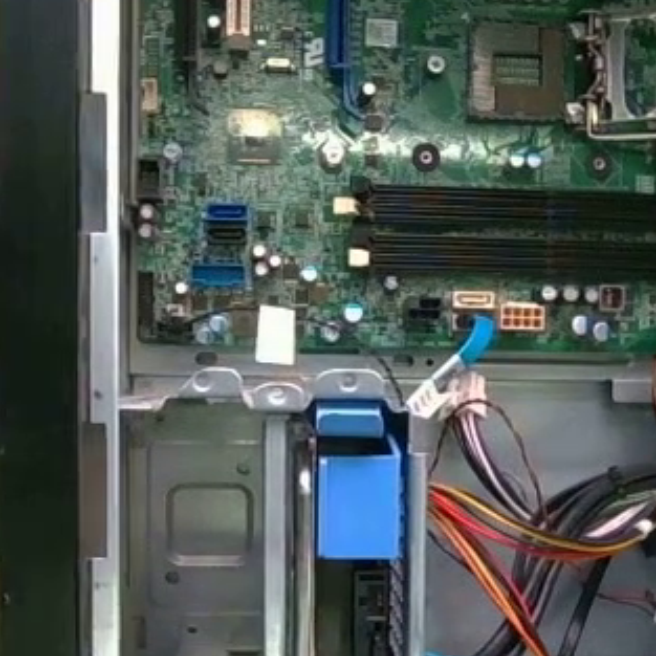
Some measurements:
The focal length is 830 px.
grip width for the square chip located at <516, 84>:
4.0 cm
the square chip located at <516, 84> camera distance:
35.0 cm
